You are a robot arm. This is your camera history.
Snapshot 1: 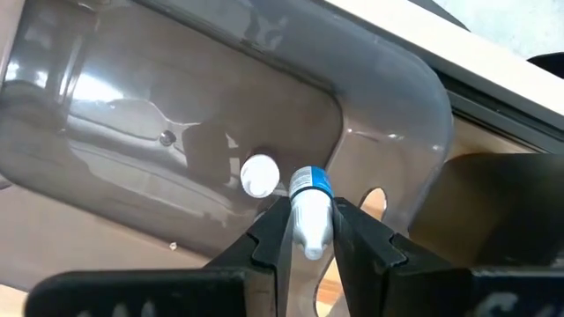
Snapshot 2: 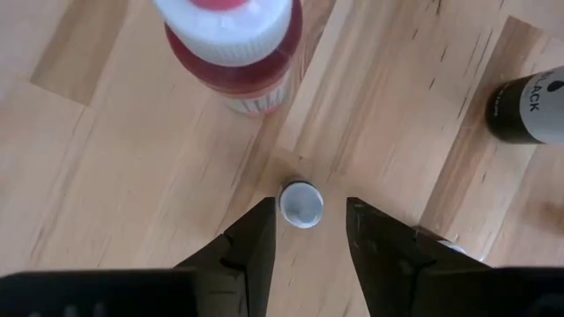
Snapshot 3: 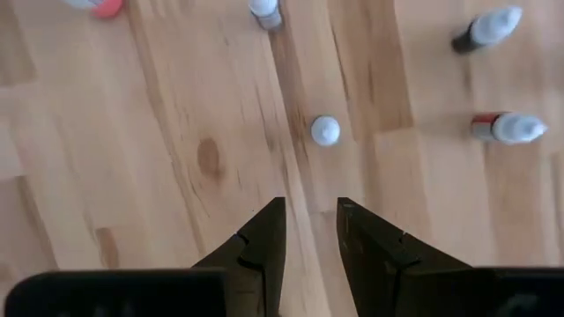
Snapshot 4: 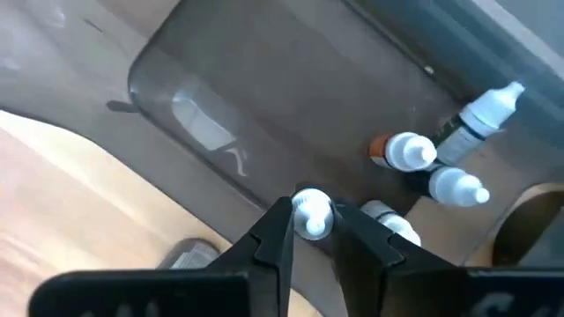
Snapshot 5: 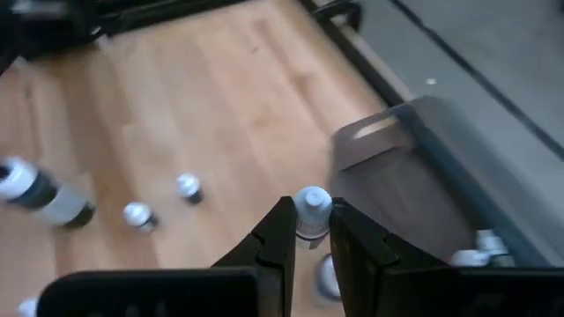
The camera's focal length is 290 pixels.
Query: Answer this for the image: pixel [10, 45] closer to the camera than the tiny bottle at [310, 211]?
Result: Nope
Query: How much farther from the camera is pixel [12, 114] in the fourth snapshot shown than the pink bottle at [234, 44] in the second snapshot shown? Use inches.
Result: 3.8 inches
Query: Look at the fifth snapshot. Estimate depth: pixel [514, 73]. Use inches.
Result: 65.4 inches
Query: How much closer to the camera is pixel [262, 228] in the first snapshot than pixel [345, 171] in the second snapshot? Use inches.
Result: 2.8 inches
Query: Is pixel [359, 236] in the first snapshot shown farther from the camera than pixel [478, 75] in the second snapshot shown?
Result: Nope
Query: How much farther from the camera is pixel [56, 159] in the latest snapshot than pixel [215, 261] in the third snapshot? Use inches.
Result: 10.3 inches
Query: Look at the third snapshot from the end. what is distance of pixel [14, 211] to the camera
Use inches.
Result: 9.2 inches
